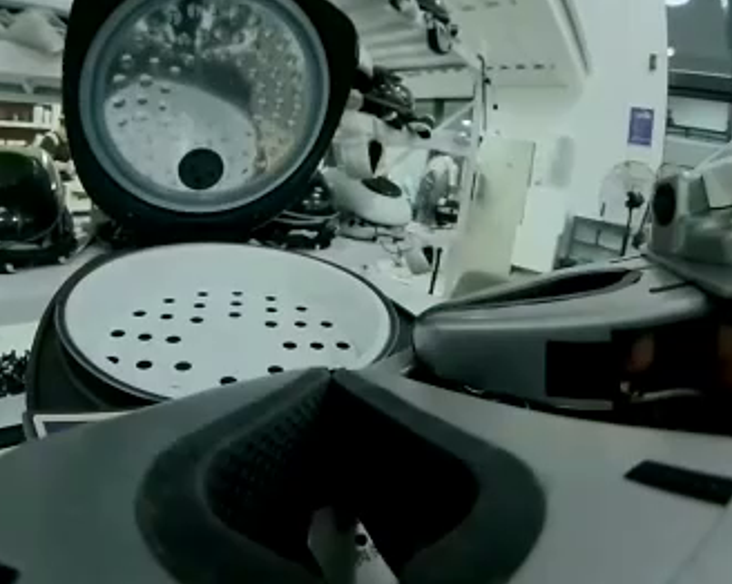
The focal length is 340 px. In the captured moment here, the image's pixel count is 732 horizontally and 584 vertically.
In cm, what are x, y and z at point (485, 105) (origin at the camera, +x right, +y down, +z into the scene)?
(60.8, -87.3, 144.5)

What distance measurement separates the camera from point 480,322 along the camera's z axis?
116 millimetres

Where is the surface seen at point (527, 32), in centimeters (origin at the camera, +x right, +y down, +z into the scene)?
(168.2, -240.3, 253.0)

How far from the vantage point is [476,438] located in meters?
0.07

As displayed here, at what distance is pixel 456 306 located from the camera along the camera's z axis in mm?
137

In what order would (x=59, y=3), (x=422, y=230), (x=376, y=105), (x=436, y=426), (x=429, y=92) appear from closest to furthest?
(x=436, y=426)
(x=59, y=3)
(x=376, y=105)
(x=422, y=230)
(x=429, y=92)

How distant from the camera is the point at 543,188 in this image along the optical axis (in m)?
3.85

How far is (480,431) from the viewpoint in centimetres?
7.6

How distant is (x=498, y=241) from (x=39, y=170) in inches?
173.82

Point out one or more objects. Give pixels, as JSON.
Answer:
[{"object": "lid", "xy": [201, 96]}]

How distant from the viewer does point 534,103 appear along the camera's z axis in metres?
3.73

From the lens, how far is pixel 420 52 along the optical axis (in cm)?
124.9

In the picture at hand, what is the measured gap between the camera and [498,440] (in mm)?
72

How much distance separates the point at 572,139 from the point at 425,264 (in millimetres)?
3727

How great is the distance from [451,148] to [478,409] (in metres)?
1.42

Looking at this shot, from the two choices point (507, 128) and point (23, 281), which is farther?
point (507, 128)

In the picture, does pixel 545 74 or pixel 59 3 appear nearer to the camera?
pixel 59 3

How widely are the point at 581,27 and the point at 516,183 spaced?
1948 millimetres
